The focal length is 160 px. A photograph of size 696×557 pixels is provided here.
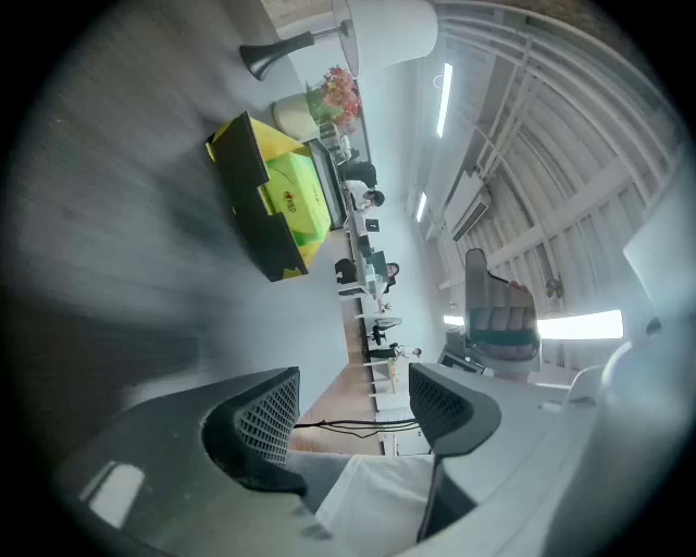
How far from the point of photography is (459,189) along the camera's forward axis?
93.81 inches

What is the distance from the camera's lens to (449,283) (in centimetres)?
372.3

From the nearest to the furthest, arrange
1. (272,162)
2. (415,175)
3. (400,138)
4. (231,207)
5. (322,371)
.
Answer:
(231,207) < (272,162) < (322,371) < (400,138) < (415,175)

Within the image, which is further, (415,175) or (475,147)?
(415,175)

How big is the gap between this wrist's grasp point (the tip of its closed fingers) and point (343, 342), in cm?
38.8

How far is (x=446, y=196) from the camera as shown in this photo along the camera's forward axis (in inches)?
113.49

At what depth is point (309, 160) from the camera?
23.2 centimetres

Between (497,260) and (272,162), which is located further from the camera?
(497,260)

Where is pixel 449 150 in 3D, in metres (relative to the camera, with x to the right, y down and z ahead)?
(1.832, -2.426, 2.307)

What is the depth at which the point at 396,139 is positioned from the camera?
2948mm

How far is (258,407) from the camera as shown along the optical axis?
5.0cm

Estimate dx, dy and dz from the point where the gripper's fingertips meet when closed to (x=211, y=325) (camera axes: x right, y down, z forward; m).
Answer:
(-0.128, -0.014, 0.003)

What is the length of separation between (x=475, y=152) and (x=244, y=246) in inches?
123.60

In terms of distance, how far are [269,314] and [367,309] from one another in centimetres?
408.0

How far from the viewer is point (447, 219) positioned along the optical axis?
10.341 feet

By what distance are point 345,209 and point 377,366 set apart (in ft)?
13.98

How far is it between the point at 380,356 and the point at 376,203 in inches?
133.16

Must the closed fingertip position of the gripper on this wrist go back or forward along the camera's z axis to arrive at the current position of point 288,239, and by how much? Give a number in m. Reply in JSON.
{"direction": "forward", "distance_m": 0.065}

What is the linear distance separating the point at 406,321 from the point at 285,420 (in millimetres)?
4358

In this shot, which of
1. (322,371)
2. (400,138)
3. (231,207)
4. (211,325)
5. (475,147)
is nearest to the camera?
(211,325)

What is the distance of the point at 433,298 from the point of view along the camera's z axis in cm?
413.5

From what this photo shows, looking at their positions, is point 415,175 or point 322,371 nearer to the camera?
point 322,371

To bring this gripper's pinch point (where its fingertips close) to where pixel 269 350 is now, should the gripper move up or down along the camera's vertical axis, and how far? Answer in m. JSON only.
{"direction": "down", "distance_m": 0.033}

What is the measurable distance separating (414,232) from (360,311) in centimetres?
279.7

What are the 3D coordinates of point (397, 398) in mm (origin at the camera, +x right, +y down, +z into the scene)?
(1168, 3006, 3554)

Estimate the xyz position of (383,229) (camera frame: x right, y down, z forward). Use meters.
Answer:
(0.935, -1.510, 4.629)

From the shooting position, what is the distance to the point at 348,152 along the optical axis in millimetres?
2533
